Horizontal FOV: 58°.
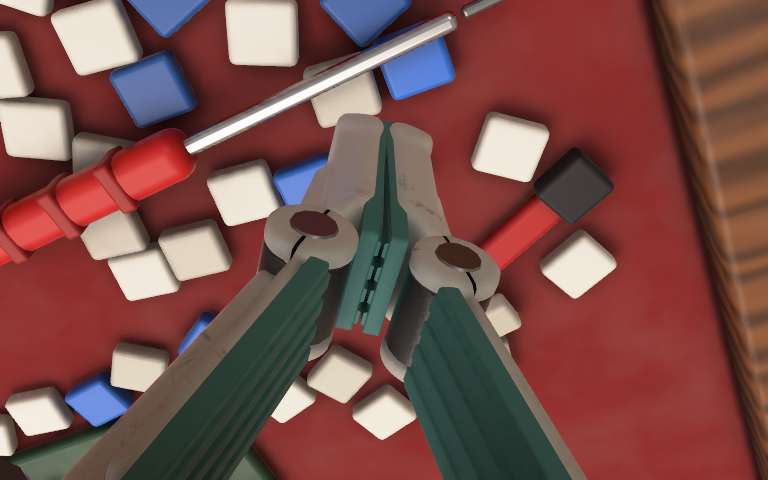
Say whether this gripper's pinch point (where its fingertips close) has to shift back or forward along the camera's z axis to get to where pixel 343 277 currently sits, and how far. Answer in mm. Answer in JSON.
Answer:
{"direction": "back", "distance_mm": 47}

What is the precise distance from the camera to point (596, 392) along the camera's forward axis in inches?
15.85

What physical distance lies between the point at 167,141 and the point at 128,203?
3.4 cm

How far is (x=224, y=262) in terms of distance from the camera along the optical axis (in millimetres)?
344

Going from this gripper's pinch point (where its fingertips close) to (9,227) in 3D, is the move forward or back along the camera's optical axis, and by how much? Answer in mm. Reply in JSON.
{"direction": "forward", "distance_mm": 137}

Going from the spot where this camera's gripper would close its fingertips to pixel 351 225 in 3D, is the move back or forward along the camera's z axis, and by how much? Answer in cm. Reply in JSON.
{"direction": "back", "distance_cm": 4.4}

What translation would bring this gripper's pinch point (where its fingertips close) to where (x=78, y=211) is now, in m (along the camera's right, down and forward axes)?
(-0.131, 0.001, 0.132)

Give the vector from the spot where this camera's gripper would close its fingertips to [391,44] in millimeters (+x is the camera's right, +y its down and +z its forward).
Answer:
(5, -64, 103)

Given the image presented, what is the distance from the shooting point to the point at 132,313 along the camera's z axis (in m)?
0.37

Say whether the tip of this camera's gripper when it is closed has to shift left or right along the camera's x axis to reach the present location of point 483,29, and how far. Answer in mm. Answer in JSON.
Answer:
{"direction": "right", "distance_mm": 45}

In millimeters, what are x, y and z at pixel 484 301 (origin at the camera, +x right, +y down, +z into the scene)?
(18, 11, 125)

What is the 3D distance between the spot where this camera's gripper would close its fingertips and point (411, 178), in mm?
22

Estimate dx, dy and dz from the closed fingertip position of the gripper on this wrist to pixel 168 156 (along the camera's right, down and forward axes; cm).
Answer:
(-8.8, -2.2, 11.9)

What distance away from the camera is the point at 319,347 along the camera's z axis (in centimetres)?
13.1

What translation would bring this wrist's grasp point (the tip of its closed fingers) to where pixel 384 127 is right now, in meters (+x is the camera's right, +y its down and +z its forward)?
(0.002, -0.015, 0.002)

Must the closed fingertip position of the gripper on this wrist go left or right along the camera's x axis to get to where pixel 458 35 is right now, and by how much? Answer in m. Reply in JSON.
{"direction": "right", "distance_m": 0.034}

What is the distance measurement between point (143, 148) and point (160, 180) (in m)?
0.01

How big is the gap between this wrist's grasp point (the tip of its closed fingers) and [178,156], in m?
0.15

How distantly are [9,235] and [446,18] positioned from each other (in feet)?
0.70

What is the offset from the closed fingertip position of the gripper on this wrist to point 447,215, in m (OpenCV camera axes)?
(0.034, 0.001, 0.170)
